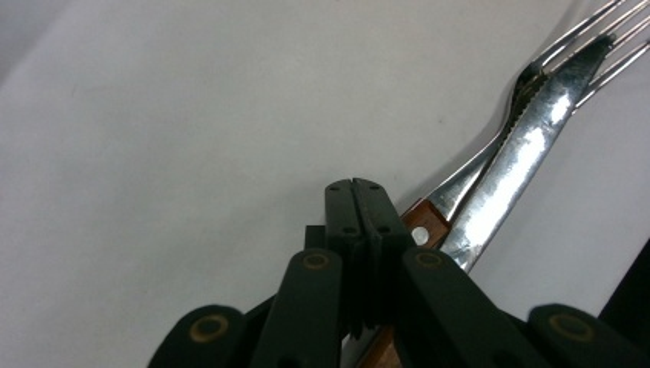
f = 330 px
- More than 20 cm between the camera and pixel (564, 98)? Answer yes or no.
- no
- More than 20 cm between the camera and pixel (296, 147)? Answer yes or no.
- no
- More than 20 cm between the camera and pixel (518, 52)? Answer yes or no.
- no
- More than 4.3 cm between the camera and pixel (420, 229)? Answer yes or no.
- yes
